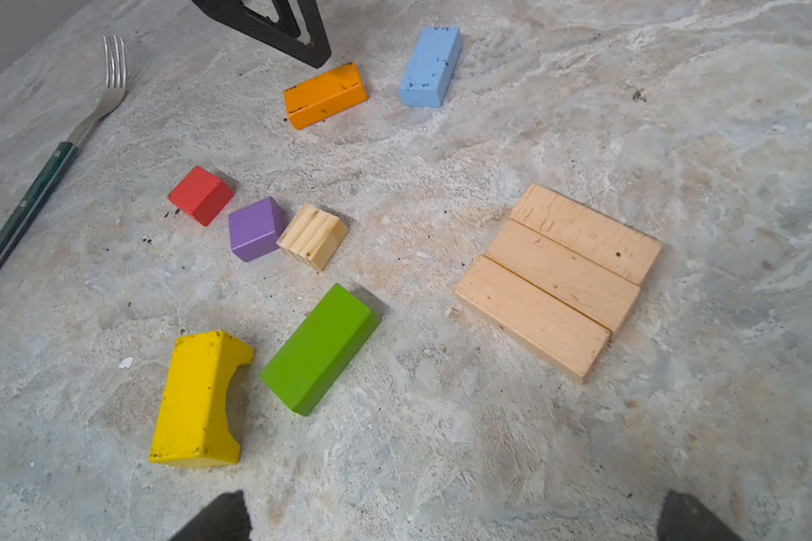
1. What's the grasp width for the green bar? Answer in m. Answer in JSON.
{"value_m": 0.032}
2. Which one is less deep in the scene, the red cube or the green bar? Answer in JSON.
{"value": "green bar"}
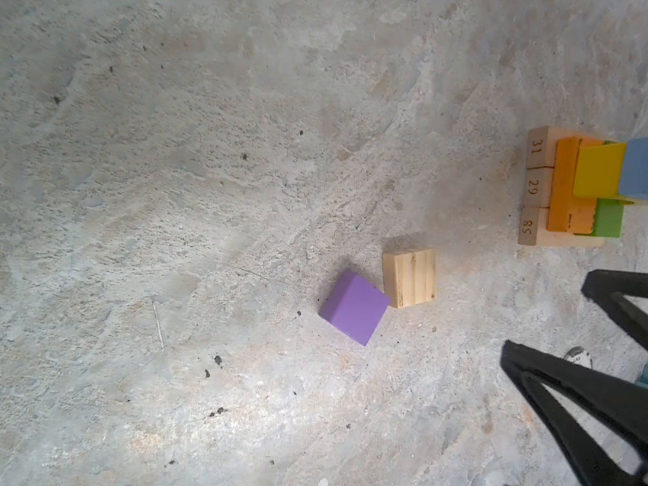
3. What's the grasp width for the purple cube? Answer in m. Answer in JSON.
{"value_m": 0.032}
